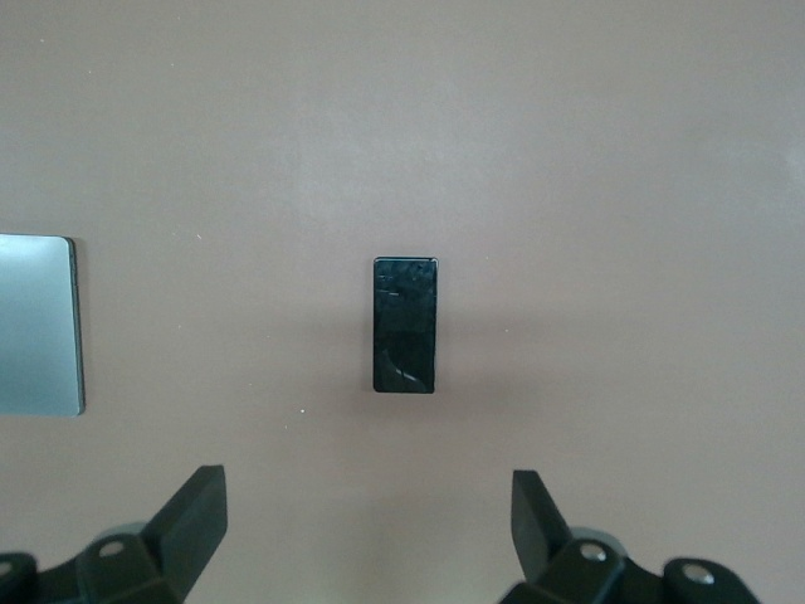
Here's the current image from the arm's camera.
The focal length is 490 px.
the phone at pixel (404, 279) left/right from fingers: Right 13 mm
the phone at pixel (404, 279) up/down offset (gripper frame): Up 42 mm
